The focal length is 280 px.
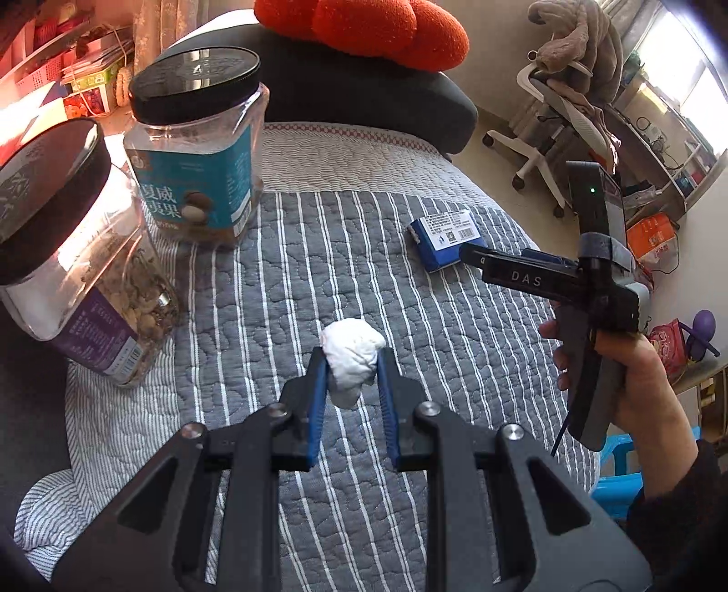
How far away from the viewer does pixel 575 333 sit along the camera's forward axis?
0.16 metres

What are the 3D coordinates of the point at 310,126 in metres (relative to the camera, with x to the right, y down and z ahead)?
(-0.057, -0.227, 0.349)

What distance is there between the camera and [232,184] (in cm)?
17.4

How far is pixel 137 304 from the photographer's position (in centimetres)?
14.7

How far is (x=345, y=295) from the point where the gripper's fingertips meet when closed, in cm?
12.8

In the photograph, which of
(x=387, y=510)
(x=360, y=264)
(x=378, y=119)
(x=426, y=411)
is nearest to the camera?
(x=426, y=411)

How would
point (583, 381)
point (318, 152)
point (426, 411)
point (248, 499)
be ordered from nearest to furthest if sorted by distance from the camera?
point (248, 499)
point (426, 411)
point (583, 381)
point (318, 152)

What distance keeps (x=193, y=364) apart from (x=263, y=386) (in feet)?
0.19

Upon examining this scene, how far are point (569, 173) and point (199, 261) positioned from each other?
308 millimetres

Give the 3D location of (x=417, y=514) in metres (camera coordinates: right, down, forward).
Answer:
(0.056, 0.195, 0.176)

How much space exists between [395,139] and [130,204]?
1.287 ft

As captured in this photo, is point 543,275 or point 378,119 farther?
point 378,119

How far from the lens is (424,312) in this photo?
273mm

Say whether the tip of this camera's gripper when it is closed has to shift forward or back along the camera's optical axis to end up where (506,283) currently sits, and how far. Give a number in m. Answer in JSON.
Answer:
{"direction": "forward", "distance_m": 0.044}

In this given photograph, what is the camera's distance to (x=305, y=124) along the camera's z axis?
0.35 metres

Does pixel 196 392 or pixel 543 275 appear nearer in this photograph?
pixel 543 275

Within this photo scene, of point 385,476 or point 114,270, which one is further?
point 385,476

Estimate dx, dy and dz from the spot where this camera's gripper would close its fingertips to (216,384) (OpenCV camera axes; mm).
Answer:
(-103, 40, 57)

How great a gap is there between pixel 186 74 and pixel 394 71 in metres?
0.33

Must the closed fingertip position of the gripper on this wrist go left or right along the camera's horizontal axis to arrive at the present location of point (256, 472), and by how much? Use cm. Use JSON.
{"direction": "left", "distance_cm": 2.1}

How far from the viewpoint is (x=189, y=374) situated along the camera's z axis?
0.18 metres

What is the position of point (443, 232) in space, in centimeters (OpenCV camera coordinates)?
(10.2, -6.0, 29.4)

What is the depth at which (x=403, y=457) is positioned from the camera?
0.205 feet

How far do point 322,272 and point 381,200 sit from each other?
120 mm

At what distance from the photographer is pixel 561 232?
1068 millimetres

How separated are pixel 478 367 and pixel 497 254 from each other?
13.3cm

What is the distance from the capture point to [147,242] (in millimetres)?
138
